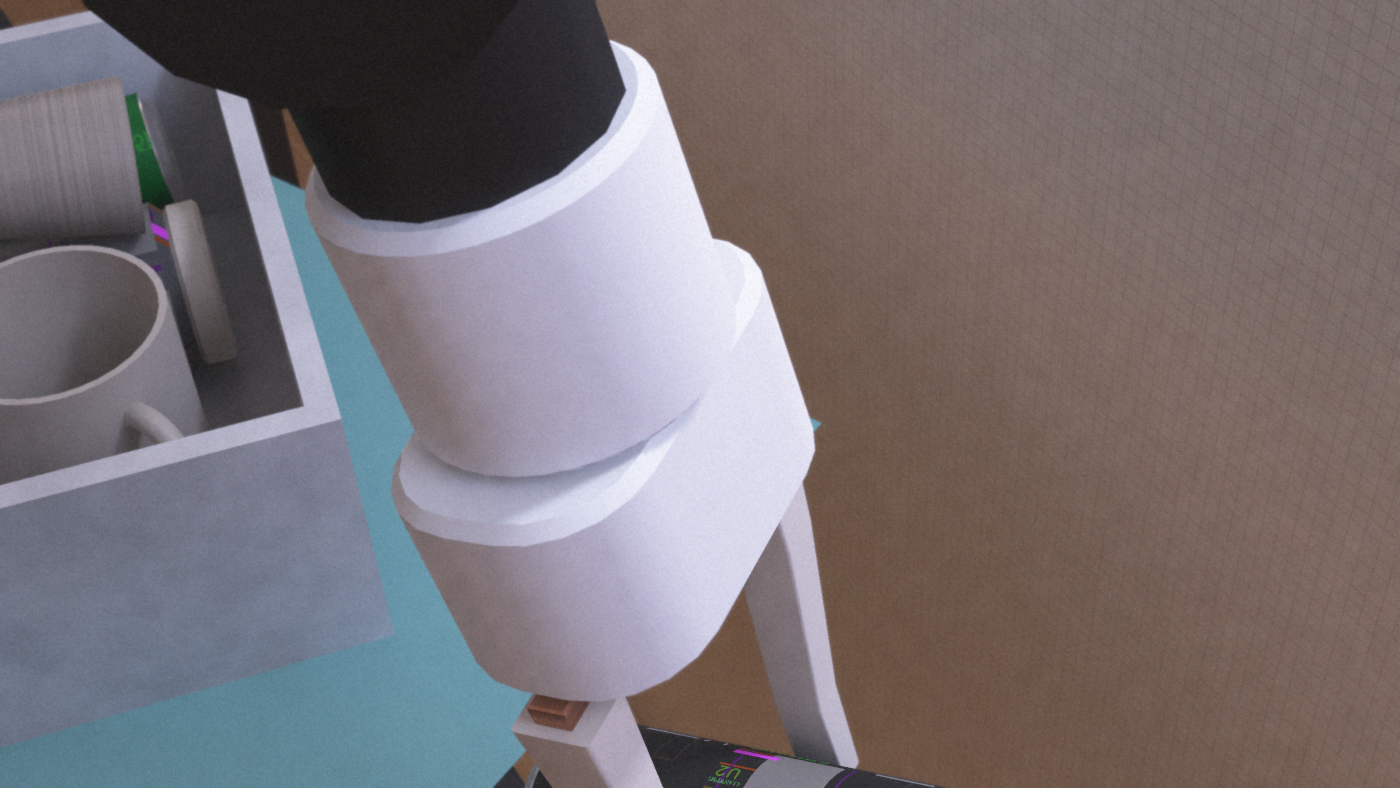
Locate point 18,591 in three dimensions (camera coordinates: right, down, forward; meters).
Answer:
(-0.241, 0.070, 0.705)

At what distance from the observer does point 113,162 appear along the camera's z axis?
79.6cm

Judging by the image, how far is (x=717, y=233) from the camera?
4.046ft

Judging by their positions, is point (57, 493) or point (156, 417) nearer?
point (57, 493)

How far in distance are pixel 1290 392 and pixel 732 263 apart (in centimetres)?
44.8

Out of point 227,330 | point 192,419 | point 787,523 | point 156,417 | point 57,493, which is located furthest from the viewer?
point 227,330

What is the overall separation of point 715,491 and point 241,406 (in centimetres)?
52.2

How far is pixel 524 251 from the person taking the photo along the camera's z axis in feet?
1.12

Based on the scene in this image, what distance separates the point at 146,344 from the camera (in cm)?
73.8

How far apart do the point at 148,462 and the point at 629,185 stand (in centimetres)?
38.8

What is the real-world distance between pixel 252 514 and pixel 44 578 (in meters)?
0.07

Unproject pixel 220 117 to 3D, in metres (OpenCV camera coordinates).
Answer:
(-0.226, -0.130, 0.941)

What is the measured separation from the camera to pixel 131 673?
2.461 ft

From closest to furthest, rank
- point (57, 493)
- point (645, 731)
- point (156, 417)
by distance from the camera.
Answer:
point (645, 731), point (57, 493), point (156, 417)

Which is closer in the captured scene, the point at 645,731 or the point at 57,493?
the point at 645,731

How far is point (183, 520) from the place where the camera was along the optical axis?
708mm

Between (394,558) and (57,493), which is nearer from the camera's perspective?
(57,493)

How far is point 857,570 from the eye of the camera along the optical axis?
125.7 centimetres

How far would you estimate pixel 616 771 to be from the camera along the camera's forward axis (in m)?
0.41

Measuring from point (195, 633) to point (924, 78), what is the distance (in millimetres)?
427

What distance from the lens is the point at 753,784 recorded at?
1.616 ft

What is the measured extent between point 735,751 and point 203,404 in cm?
44.3

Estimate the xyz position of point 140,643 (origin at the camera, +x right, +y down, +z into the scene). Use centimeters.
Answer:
(-20.8, 9.3, 74.1)
